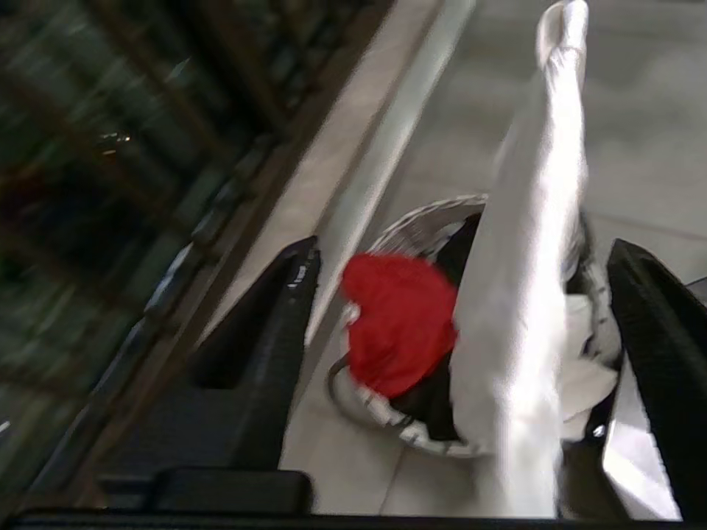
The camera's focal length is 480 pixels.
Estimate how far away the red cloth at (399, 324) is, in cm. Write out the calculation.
True size ~ 19.4 cm
Endpoints: (398, 255), (400, 394)
Size in pixels = sqrt((400 - 398)**2 + (394 - 255)**2) = 139 px
Distance from the camera = focal length * true size / size in pixels = 480 * 19.4 / 139 = 67.0 cm
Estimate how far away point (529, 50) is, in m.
1.34
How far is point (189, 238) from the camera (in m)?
0.73
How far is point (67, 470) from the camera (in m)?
0.65
